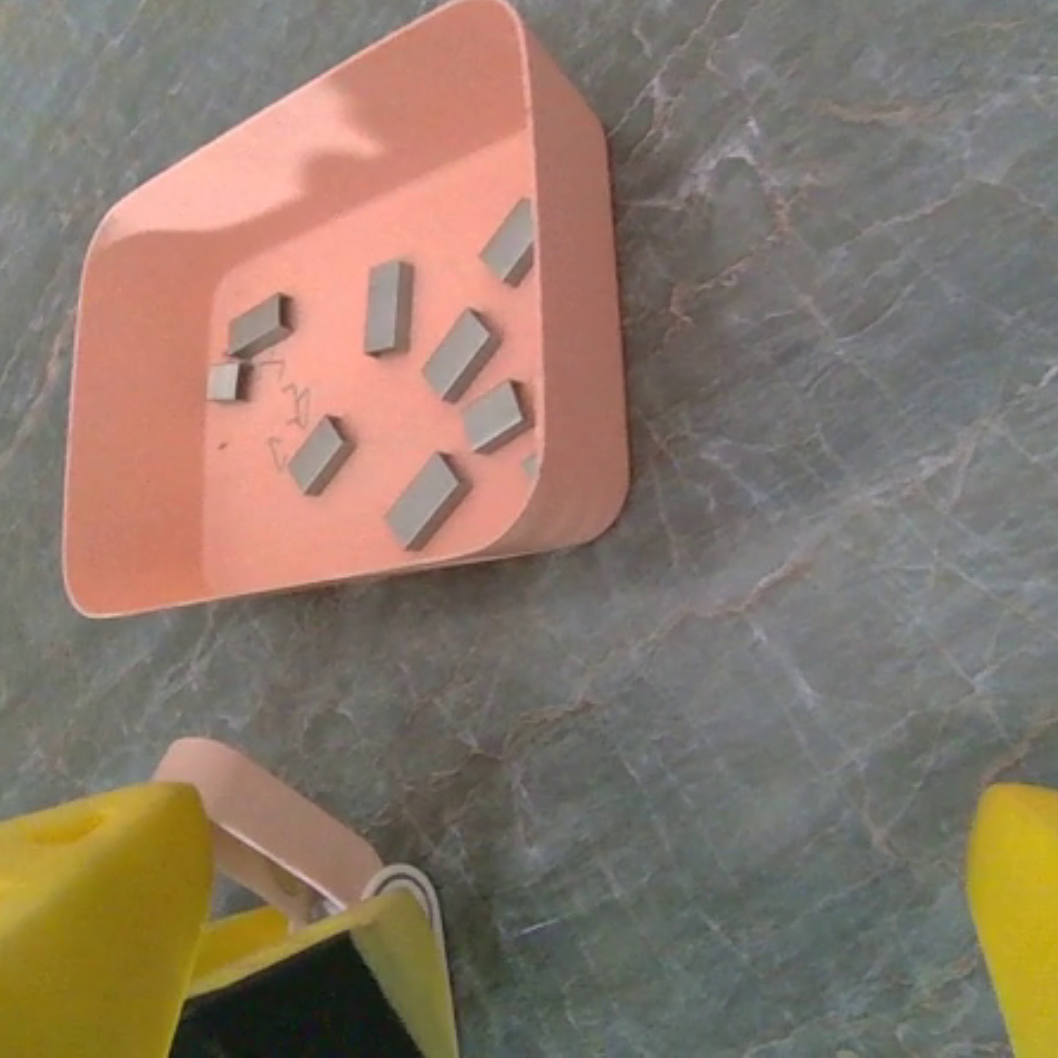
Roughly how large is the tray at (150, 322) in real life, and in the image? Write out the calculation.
Physical size ≈ 13.3 cm
Edges: (294, 93), (368, 577)
Size in pixels = √((368 − 294)² + (577 − 93)²) = 490 px
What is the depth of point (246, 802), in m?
0.20
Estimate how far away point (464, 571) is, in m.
0.24
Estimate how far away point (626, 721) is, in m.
0.21
